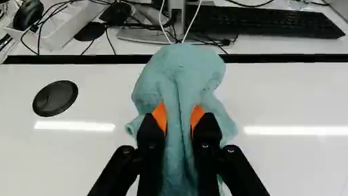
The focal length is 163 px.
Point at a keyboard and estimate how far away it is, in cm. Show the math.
Location: (265, 21)
Opposite edges: (195, 19), (335, 24)
Span in pixels = √((335 − 195)² + (24 − 19)²) = 140 px
Physical span ≈ 40.4 cm
Depth = focal length × physical span / span in pixels = 163 × 40.4 / 140 = 47.0 cm
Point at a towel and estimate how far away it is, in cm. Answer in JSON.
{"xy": [182, 77], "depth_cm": 14.4}
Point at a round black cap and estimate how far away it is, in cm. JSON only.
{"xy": [54, 99], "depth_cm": 34.4}
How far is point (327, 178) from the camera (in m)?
0.262
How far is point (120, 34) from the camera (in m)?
0.451
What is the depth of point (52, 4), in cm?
47.8
